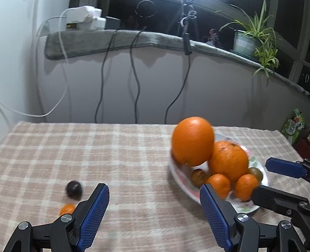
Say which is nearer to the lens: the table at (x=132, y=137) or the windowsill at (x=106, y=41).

the table

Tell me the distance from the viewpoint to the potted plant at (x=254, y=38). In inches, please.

around 19.1 inches

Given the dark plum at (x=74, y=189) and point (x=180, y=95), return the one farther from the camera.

point (x=180, y=95)

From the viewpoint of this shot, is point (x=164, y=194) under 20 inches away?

yes

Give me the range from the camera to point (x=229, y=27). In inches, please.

around 22.2 inches

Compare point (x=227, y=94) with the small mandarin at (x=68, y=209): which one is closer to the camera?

the small mandarin at (x=68, y=209)

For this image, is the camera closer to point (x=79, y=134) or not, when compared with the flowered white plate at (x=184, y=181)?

no

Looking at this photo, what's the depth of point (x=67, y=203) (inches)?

around 6.7 inches

